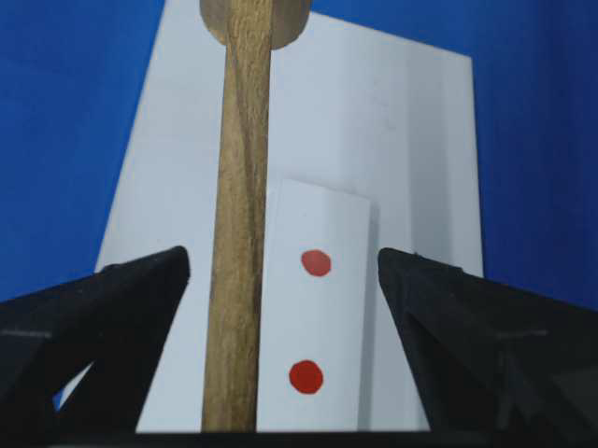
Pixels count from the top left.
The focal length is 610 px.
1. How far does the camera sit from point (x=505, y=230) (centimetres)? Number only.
40.8
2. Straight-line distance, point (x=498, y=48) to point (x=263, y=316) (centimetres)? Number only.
30.9
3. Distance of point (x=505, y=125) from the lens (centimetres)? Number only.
44.7
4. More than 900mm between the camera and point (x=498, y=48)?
No
